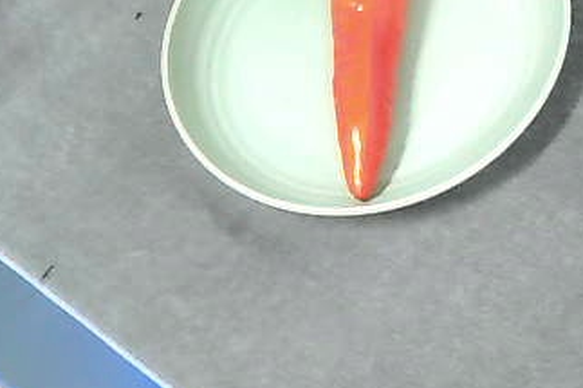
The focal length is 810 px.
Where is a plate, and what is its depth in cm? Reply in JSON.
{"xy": [246, 60], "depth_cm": 43.6}
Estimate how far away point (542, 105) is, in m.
0.388
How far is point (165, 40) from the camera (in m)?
0.422
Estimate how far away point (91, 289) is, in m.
0.409
